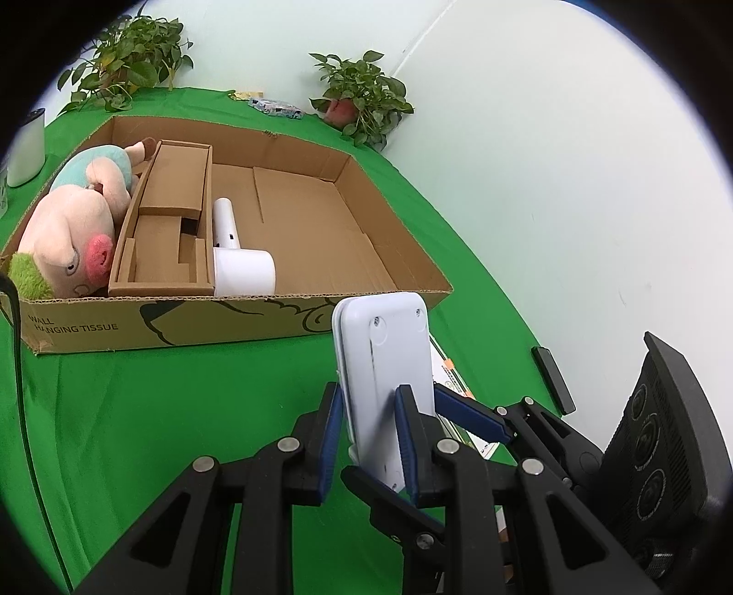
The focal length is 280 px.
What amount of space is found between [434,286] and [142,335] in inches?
12.08

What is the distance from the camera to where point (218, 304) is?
167mm

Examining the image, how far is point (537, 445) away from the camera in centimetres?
10.5

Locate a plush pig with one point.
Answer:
(78, 238)

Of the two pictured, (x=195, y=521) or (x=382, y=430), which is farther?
(x=382, y=430)

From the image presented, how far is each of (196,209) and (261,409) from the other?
0.198 metres

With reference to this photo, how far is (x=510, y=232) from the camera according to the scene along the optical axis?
0.659 meters

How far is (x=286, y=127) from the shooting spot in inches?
26.97

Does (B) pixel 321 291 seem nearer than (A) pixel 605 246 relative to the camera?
Yes

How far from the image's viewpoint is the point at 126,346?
155 mm

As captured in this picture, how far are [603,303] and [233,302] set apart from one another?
2.321ft

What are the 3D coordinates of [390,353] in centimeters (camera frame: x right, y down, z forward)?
(1.0, 1.6, 12.2)

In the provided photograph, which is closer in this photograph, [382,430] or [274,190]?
[382,430]

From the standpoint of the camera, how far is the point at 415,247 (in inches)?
14.26

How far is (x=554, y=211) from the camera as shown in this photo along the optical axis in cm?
55.7

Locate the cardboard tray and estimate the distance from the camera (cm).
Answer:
[412, 279], 36.3 cm

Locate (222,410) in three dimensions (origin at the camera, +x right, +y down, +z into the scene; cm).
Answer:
(-10.9, 7.0, 18.3)

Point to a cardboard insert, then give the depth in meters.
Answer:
(170,220), 0.211 meters

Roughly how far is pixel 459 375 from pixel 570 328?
1.378 feet

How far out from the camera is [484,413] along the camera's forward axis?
129 millimetres
